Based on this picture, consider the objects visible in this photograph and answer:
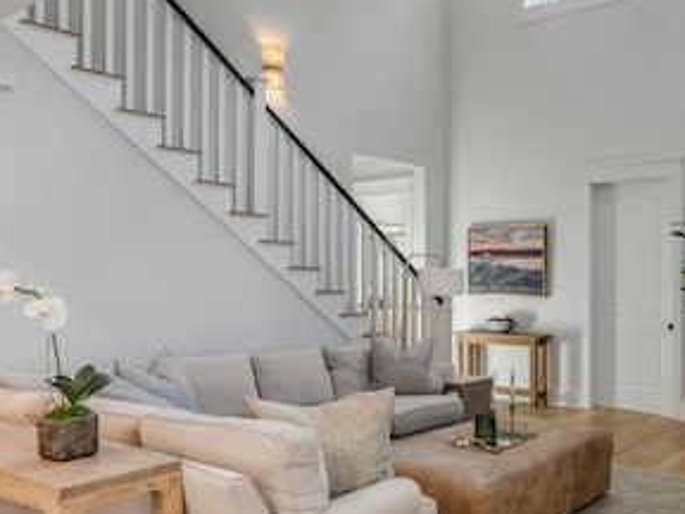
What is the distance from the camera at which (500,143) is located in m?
7.53

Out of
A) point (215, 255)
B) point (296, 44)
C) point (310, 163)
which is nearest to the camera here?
point (215, 255)

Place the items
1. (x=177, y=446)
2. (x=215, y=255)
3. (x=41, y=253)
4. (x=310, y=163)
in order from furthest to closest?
1. (x=310, y=163)
2. (x=215, y=255)
3. (x=41, y=253)
4. (x=177, y=446)

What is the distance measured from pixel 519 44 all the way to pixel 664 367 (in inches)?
145

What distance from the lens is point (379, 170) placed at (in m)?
8.29

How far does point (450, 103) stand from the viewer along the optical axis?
8.04m

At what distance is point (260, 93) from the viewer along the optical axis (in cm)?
550

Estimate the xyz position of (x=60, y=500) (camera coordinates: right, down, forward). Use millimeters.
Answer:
(-710, 638, 2040)

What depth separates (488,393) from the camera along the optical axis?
220 inches

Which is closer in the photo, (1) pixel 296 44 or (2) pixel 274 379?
(2) pixel 274 379

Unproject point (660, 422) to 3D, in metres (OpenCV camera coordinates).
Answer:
(2.81, 1.47, 5.91)

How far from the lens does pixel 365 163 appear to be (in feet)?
26.5

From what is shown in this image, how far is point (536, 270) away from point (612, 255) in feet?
2.60

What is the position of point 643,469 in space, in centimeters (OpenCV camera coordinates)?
(203, 145, 452)

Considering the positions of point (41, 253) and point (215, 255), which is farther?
point (215, 255)

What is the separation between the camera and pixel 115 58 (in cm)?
497

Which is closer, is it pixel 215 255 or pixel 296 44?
pixel 215 255

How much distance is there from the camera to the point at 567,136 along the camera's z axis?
695cm

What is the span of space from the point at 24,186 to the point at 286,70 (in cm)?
318

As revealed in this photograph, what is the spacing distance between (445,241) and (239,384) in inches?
156

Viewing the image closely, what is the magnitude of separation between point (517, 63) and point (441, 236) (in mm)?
2048

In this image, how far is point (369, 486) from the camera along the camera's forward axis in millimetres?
2553

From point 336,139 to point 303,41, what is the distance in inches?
36.5
